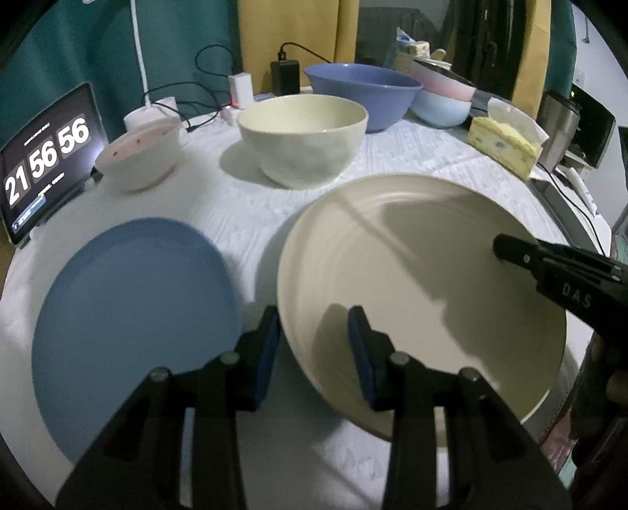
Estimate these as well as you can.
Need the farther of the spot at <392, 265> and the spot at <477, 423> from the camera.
the spot at <392, 265>
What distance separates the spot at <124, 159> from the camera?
around 171 millimeters
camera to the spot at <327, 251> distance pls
around 159 millimeters
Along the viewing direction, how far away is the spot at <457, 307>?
around 134 millimeters
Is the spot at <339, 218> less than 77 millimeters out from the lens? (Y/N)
N
